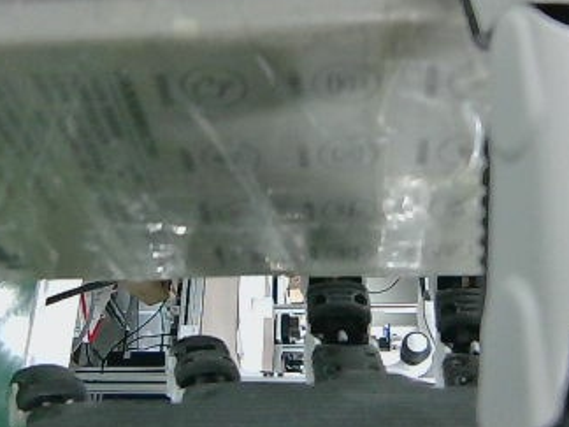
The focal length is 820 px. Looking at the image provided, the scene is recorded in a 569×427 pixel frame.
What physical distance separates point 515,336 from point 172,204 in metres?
0.10

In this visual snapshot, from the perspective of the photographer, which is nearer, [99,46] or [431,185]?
[99,46]

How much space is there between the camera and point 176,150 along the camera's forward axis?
0.15m

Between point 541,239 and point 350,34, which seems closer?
point 541,239

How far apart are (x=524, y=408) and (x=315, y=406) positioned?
3.7cm

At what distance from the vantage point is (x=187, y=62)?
0.13 m

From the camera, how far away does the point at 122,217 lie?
6.80 inches

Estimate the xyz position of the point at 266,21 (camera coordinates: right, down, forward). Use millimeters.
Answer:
(-3, -30, 124)

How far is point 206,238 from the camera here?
0.18 m

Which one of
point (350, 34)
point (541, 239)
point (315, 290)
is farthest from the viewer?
point (315, 290)

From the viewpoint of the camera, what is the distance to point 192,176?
0.522 feet

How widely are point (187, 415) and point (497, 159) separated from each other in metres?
0.05

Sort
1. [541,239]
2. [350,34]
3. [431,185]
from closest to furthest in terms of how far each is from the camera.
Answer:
[541,239] < [350,34] < [431,185]

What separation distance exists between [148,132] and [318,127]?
0.102ft

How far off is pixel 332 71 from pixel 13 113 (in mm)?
57

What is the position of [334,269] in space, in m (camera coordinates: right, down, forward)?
(0.012, 0.013, 0.193)

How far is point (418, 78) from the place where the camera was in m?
0.13

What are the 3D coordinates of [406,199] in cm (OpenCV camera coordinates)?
(2.4, -0.3, 16.4)

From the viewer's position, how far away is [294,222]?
174 millimetres

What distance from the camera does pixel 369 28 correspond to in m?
0.12

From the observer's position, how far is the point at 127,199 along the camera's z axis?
167 mm

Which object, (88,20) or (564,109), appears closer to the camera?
(564,109)

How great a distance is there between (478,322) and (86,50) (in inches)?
4.11
